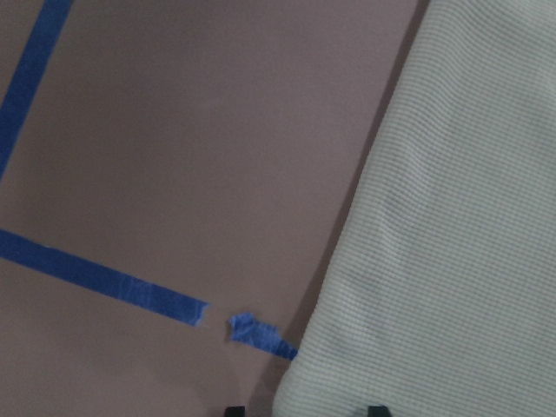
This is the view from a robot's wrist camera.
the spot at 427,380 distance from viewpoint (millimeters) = 160
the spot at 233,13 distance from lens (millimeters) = 157
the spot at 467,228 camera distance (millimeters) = 162
